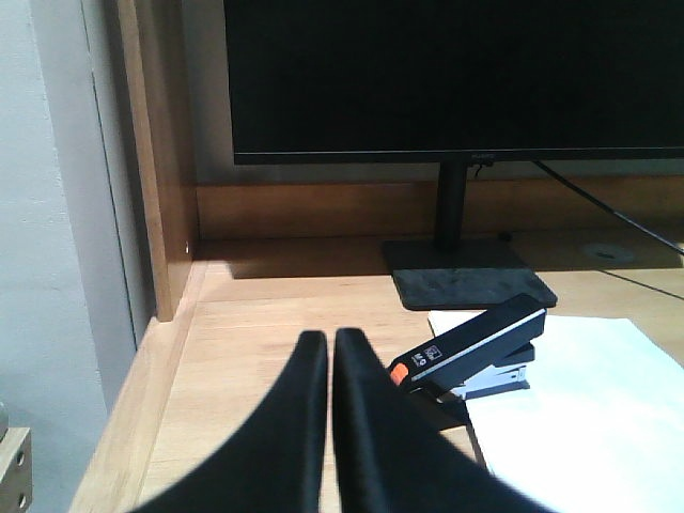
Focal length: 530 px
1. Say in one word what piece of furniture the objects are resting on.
Desk
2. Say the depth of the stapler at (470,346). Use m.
0.406 m
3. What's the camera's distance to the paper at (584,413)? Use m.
0.420 m
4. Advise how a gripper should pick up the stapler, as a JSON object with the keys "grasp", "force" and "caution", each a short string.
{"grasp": "close the fingers across the narrow width of its body, near the middle", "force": "firm enough to hold it, but gentle", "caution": "avoid squeezing the top and base together, which could eject a staple"}
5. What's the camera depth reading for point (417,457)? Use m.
0.070 m
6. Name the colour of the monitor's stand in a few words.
Black
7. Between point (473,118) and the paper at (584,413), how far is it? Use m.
0.297 m
